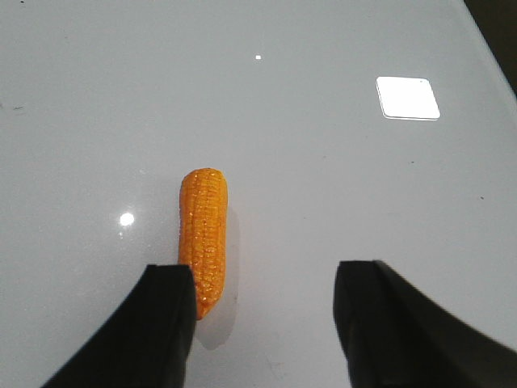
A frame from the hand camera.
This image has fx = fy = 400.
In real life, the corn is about 13.0 cm long.
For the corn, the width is 3.8 cm.
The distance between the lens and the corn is 34.9 cm.
